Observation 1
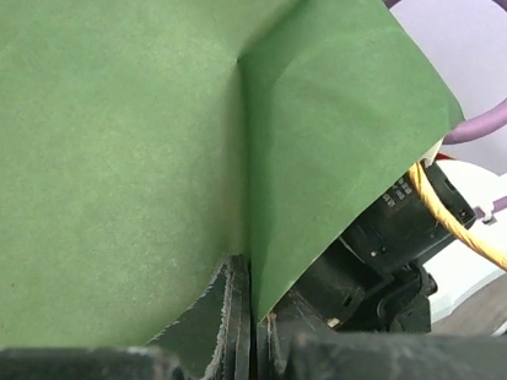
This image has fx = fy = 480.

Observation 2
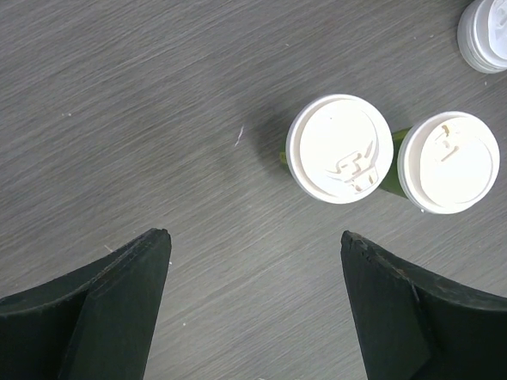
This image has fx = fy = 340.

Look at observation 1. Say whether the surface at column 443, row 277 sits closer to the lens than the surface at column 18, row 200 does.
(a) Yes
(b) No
b

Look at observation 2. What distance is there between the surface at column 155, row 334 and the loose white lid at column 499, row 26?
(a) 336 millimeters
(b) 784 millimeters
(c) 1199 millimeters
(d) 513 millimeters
d

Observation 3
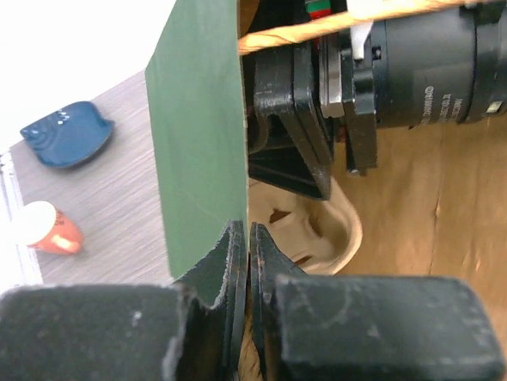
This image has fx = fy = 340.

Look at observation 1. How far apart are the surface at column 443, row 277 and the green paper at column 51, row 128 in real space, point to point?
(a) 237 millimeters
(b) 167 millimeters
a

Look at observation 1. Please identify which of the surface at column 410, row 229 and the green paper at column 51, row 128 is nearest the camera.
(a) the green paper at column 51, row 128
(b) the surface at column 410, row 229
a

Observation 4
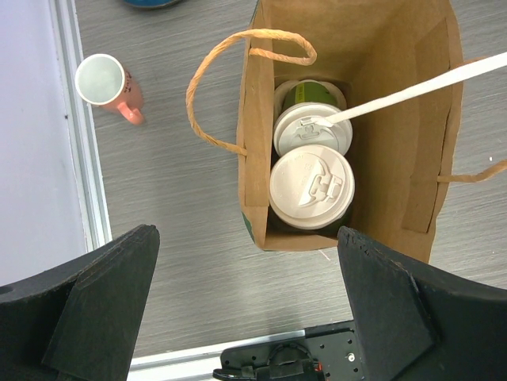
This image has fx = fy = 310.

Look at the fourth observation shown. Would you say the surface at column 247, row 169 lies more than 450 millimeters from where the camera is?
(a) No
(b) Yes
a

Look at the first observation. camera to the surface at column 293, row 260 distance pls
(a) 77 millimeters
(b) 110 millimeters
b

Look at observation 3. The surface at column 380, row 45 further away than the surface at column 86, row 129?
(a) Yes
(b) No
b

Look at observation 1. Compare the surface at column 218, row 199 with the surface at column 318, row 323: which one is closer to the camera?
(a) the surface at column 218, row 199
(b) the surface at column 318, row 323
b

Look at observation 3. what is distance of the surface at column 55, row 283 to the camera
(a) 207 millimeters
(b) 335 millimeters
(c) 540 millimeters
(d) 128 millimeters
c

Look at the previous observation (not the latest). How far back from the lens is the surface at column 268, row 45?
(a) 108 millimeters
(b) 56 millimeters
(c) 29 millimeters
a

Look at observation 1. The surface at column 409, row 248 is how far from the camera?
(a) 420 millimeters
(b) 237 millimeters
b

